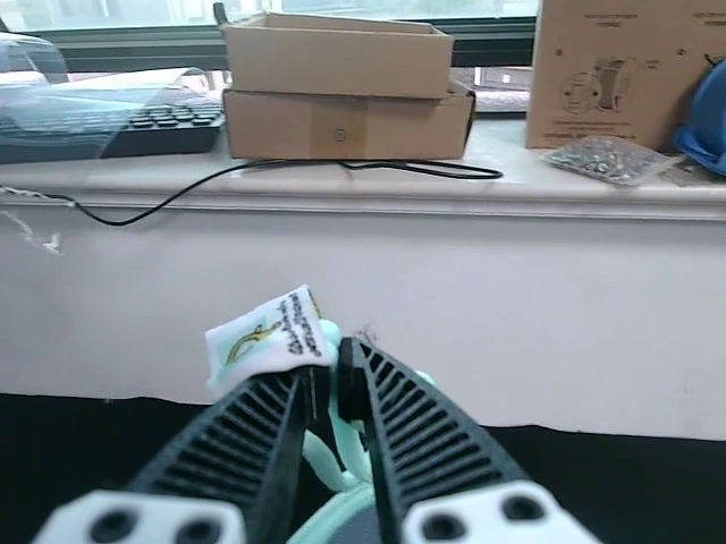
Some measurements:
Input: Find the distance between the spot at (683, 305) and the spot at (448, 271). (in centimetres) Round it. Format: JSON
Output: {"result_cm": 18}
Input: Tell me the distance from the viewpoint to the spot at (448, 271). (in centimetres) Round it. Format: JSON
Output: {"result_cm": 38}
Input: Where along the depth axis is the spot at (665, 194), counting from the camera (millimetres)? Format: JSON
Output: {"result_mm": 316}
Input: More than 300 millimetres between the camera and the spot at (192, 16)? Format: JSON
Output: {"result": true}
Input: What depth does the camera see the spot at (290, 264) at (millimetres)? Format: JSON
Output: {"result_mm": 394}
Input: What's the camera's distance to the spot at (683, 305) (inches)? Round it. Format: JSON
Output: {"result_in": 15}
